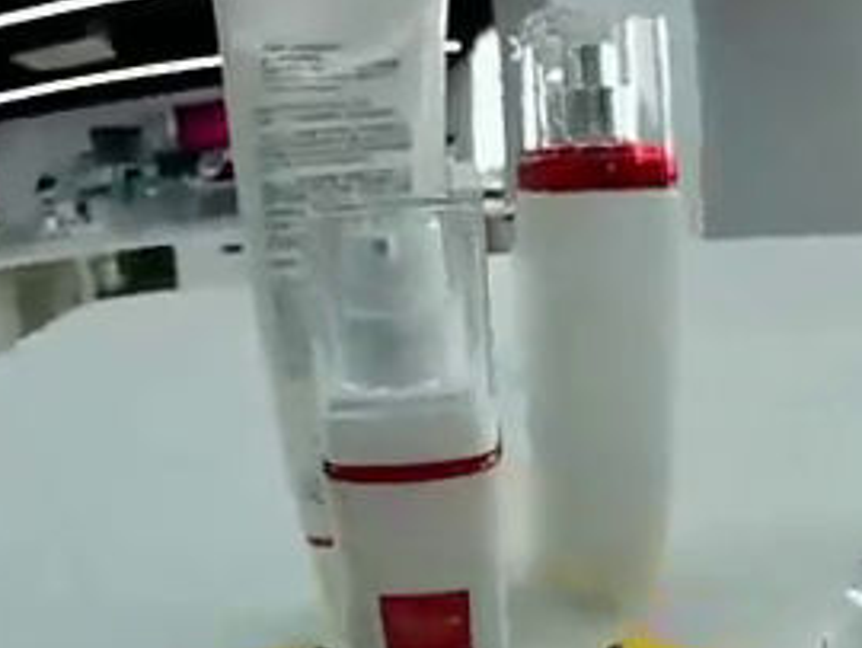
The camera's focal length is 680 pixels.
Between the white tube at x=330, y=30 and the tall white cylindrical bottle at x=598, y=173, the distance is 7 centimetres.
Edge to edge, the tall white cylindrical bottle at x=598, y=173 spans 4 centimetres.
